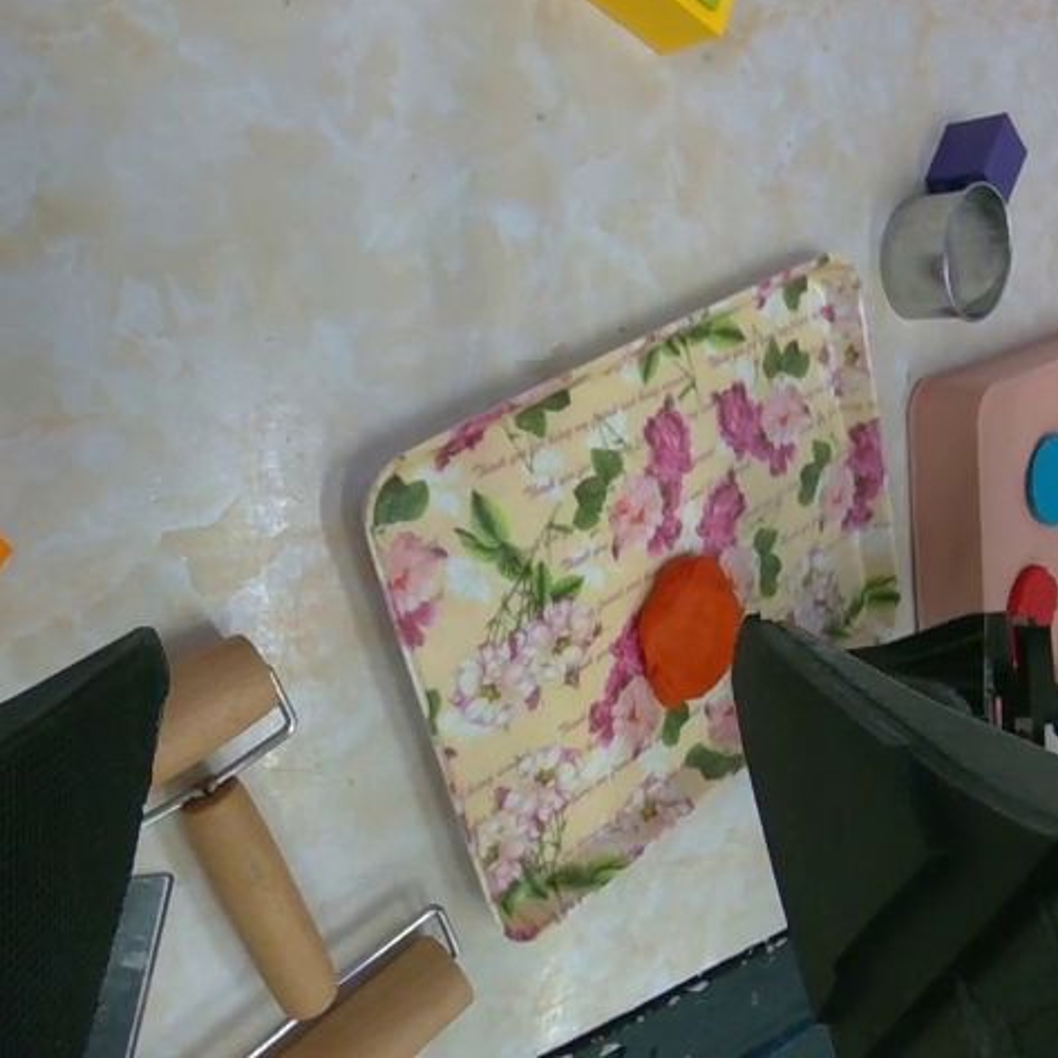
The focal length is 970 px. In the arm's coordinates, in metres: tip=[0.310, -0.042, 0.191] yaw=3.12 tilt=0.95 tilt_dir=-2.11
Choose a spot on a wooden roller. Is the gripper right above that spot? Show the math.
Wooden roller: at (233, 844)
Where the gripper would land: (129, 544)
Gap right in the image: about 0.025 m
Gap up in the image: about -0.093 m
Image right, in the arm's axes = (cos(yaw), sin(yaw)) = (cos(3.12), sin(3.12)) = (-1.000, 0.022)
Image up, in the arm's axes = (-sin(yaw), cos(yaw)) = (-0.022, -1.000)
Move = gap right * image right + gap up * image up = 0.025 * (-1.000, 0.022) + (-0.093) * (-0.022, -1.000) = (-0.023, 0.094) m
Target = tip + move = (0.310, -0.042) + (-0.023, 0.094) = (0.287, 0.052) m
Distance to move = sqrt((-0.023)^2 + 0.094^2) = 0.097 m
Lined up (within 0.02 m)? 0.097 >= 0.02, so no
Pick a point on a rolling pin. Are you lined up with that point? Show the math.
Rolling pin: at (227, 690)
Where the gripper would land: (129, 544)
Gap right in the image: about 0.021 m
Gap up in the image: about -0.043 m
Image right, in the arm's axes = (cos(yaw), sin(yaw)) = (cos(3.12), sin(3.12)) = (-1.000, 0.022)
Image up, in the arm's axes = (-sin(yaw), cos(yaw)) = (-0.022, -1.000)
Move = gap right * image right + gap up * image up = 0.021 * (-1.000, 0.022) + (-0.043) * (-0.022, -1.000) = (-0.020, 0.043) m
Target = tip + move = (0.310, -0.042) + (-0.020, 0.043) = (0.290, 0.001) m
Distance to move = sqrt((-0.020)^2 + 0.043^2) = 0.047 m
Lined up (within 0.02 m)? 0.047 >= 0.02, so no
